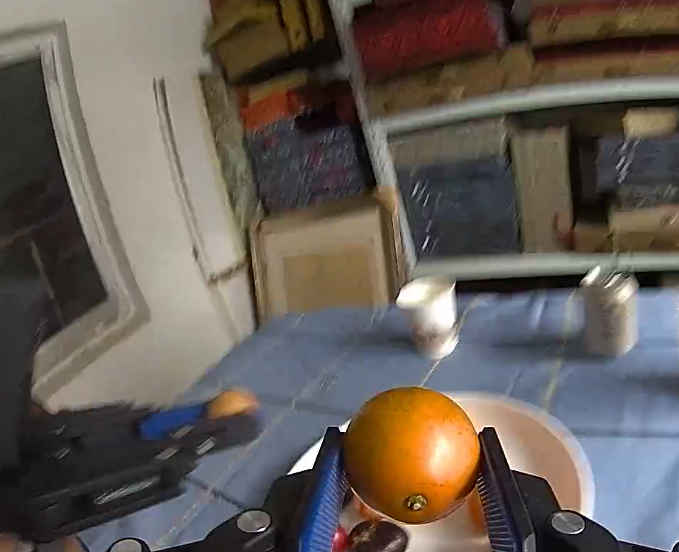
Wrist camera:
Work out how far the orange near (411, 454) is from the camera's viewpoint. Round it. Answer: ~4 inches
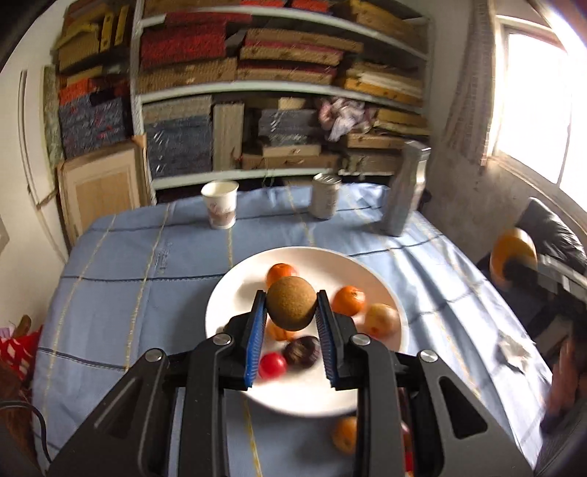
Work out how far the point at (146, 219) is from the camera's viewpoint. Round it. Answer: ~18 inches
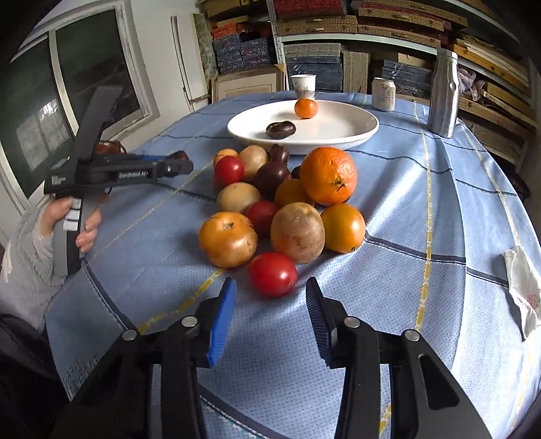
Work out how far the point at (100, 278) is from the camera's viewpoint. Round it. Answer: ~6 inches
